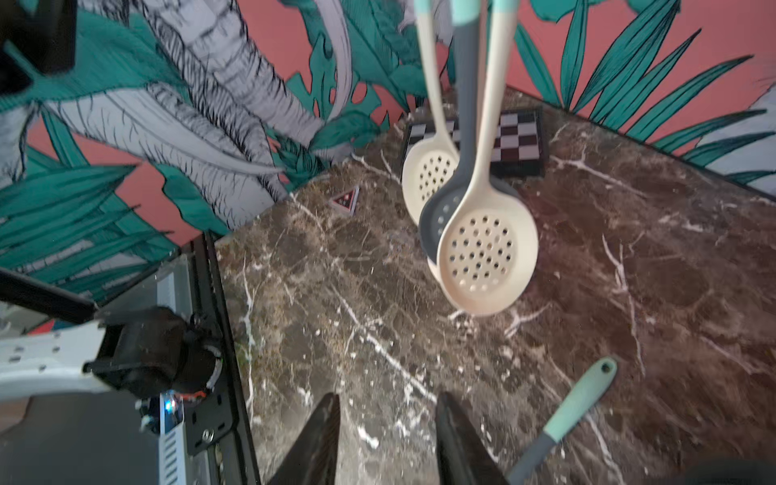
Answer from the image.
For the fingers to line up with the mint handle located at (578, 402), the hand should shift 7.8 inches right.
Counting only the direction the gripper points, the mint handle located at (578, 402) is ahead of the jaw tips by 4.9 inches.
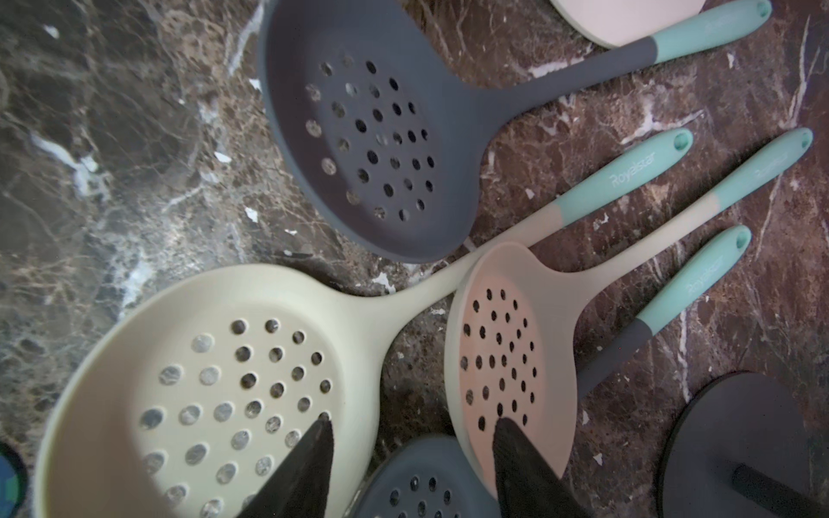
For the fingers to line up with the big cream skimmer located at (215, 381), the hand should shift 2.9 inches left.
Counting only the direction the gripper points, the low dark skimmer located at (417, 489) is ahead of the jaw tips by 0.7 inches.
